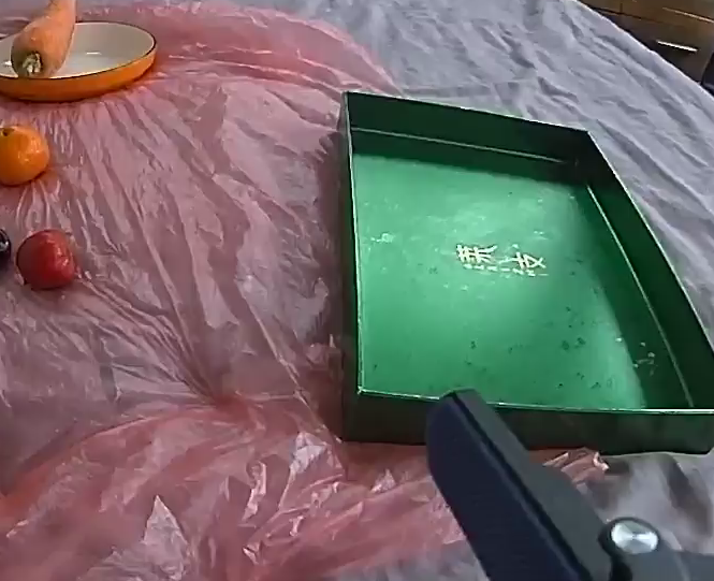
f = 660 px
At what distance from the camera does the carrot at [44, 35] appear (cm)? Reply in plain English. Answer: The range from the camera to the carrot at [44, 35] is 50.0 centimetres.
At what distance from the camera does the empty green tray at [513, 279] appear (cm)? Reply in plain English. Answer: The range from the camera to the empty green tray at [513, 279] is 41.5 centimetres.
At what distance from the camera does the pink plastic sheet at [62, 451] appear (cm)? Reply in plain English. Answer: The range from the camera to the pink plastic sheet at [62, 451] is 25.9 centimetres.
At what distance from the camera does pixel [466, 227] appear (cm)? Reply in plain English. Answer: The range from the camera to pixel [466, 227] is 45.1 centimetres.
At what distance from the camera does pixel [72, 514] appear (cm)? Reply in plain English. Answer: The range from the camera to pixel [72, 514] is 23.5 centimetres.
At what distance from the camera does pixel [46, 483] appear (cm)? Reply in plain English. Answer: The range from the camera to pixel [46, 483] is 24.3 centimetres.
